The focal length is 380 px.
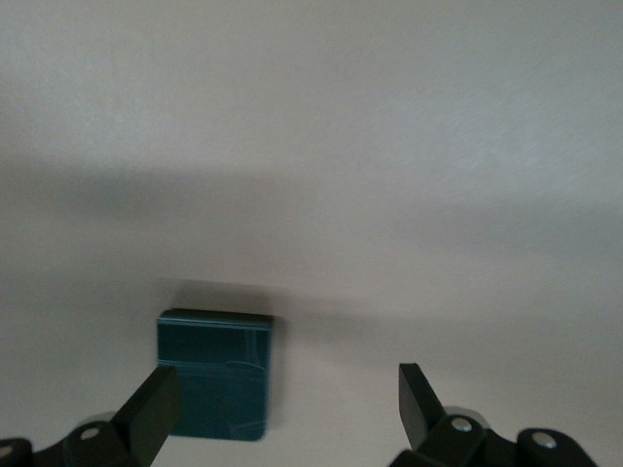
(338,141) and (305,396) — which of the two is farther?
(305,396)

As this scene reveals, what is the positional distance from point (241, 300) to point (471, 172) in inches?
6.35

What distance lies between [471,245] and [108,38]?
0.25m

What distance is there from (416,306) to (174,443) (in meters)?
0.19

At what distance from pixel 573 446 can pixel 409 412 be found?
0.168 feet

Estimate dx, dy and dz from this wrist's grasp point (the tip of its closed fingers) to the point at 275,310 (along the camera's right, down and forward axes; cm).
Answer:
(-1.3, -1.1, 7.7)

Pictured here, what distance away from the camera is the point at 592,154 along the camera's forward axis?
0.725ft

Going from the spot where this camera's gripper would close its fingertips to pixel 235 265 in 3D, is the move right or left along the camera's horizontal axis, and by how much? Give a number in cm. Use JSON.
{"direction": "left", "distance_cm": 3.9}

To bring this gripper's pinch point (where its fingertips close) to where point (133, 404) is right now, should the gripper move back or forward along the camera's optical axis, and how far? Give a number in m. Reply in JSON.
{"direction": "back", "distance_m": 0.045}

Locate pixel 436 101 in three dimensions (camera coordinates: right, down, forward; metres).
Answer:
(0.071, -0.077, 0.217)

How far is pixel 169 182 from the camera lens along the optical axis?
228 millimetres

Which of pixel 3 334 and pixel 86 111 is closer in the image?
pixel 86 111

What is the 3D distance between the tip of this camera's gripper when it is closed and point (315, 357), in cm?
8.6

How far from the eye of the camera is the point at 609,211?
0.23m

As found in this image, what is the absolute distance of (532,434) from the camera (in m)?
0.10

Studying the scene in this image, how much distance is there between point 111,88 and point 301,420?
0.24 metres

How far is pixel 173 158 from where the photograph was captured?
0.23m

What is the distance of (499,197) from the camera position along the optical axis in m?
0.23

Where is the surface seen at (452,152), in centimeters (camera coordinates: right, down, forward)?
(8.2, -4.9, 22.2)

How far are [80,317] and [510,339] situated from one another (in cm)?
27.9

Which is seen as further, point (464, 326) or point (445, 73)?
point (464, 326)

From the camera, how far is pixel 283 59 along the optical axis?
21.4 centimetres

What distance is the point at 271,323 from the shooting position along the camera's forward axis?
23.4 cm

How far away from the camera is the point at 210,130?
222 mm

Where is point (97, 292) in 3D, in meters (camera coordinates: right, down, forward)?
(-0.139, 0.037, 0.240)
